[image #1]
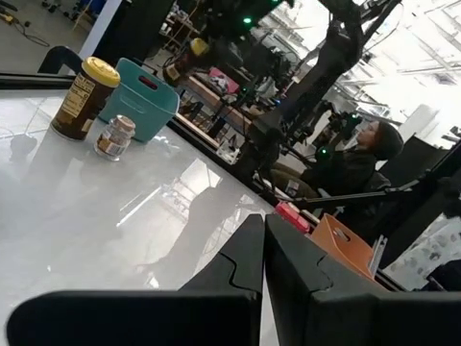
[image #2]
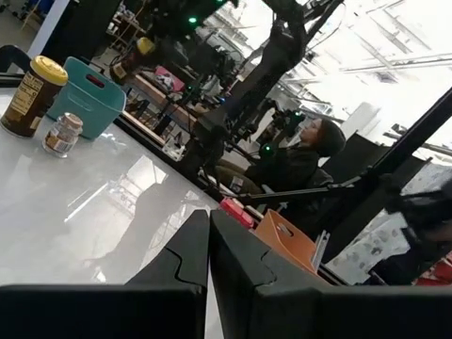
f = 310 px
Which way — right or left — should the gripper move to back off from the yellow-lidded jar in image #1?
Right
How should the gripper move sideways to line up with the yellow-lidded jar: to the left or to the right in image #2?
Left
